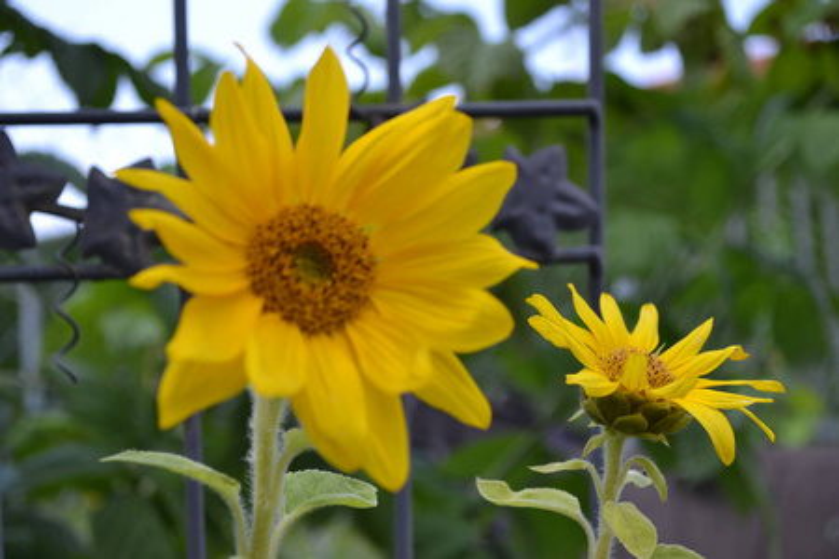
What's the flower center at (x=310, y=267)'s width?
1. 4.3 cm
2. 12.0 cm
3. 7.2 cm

1.

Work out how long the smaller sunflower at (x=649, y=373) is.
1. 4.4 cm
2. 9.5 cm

2.

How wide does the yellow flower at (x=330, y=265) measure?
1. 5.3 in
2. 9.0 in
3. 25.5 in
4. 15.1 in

1.

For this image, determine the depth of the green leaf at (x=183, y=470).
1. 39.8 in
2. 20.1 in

2.

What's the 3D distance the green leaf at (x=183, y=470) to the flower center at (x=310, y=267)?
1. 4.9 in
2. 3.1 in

2.

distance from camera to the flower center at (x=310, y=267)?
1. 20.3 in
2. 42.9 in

1.

